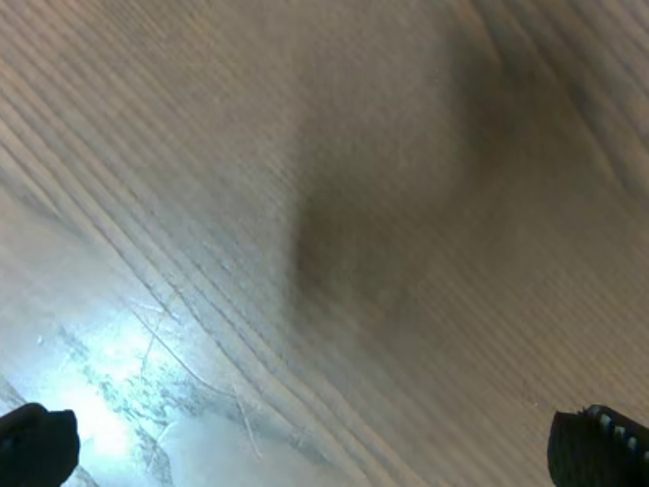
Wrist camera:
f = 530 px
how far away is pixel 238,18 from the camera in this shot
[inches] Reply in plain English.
The z-distance from the camera to pixel 238,18 is 9.1 in.
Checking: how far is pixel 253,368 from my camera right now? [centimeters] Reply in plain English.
Pixel 253,368 sits 22.9 cm from the camera.
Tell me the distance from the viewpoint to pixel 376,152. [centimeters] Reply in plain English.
Pixel 376,152 sits 23.5 cm from the camera.
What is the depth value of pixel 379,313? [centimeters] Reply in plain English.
Pixel 379,313 appears at a camera distance of 23.3 cm.
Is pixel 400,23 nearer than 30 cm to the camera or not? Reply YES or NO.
YES
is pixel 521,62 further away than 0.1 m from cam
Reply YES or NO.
YES
